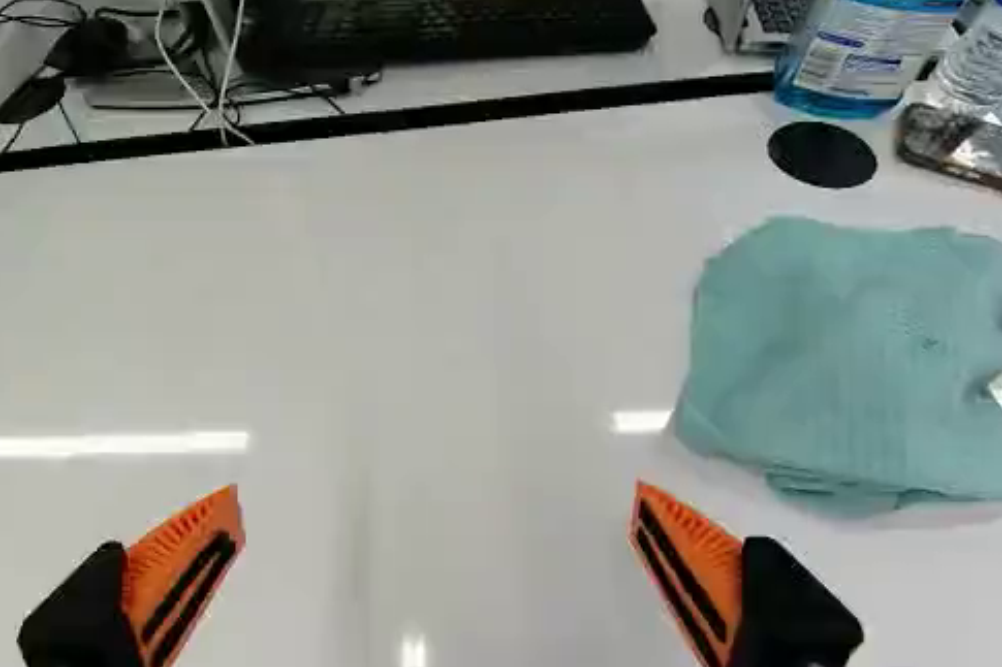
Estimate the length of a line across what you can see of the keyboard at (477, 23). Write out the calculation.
Real size ≈ 43.5 cm
Endpoints: (243, 39), (647, 13)
Apparent size = √((647 - 243)² + (39 - 13)²) = 405 px
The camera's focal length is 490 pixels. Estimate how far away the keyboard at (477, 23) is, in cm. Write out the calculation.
Depth = focal length × real size / apparent size = 490 × 43.5 / 405 = 52.6 cm
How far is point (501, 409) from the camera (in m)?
0.344
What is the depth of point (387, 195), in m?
0.460
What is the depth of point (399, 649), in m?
0.278
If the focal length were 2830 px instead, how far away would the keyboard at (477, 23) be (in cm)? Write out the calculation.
Depth = focal length × real size / apparent size = 2830 × 43.5 / 405 = 304.0 cm
